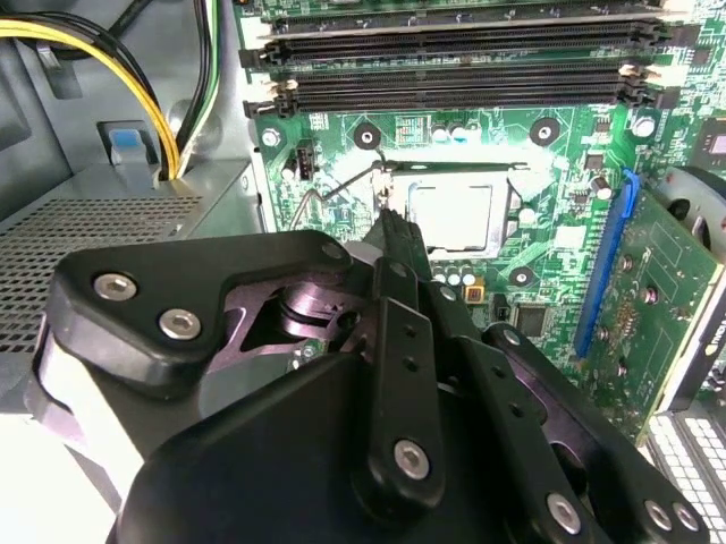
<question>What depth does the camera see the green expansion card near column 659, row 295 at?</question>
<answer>I'd estimate 16.8 cm.</answer>
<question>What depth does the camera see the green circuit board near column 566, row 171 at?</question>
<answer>I'd estimate 19.6 cm.</answer>
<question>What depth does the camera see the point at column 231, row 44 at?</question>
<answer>I'd estimate 18.7 cm.</answer>
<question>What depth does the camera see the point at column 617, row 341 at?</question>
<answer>I'd estimate 20.0 cm.</answer>
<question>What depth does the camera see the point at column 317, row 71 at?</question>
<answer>I'd estimate 18.1 cm.</answer>
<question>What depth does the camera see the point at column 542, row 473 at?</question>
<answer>I'd estimate 7.1 cm.</answer>
